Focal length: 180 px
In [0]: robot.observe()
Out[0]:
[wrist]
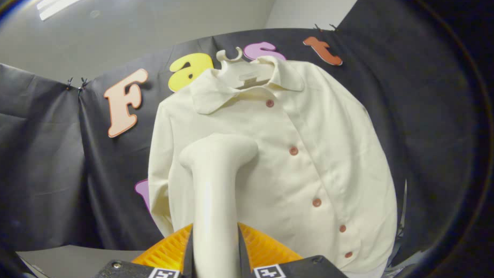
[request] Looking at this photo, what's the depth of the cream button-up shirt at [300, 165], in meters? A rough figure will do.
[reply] 0.27
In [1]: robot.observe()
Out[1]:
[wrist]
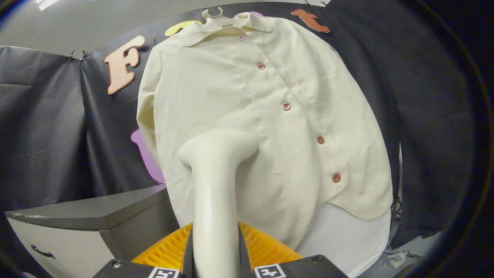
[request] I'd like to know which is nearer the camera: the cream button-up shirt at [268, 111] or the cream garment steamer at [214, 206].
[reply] cream garment steamer
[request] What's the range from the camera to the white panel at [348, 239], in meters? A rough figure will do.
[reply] 0.22
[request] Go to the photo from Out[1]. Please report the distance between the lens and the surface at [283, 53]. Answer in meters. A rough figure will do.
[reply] 0.32
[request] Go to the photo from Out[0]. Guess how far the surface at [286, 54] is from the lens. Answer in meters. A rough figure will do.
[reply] 0.79
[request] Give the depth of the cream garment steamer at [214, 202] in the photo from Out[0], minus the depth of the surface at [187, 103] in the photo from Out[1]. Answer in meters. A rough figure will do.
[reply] -0.15
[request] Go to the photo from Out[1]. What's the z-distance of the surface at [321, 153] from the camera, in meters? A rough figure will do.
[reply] 0.27
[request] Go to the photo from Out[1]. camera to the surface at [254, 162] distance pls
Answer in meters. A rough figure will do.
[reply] 0.26
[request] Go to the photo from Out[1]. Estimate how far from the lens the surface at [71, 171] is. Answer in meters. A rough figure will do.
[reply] 0.40
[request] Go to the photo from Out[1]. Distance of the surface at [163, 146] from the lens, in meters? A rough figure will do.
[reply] 0.26
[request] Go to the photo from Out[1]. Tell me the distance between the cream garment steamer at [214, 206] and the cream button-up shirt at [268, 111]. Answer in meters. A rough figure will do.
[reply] 0.20
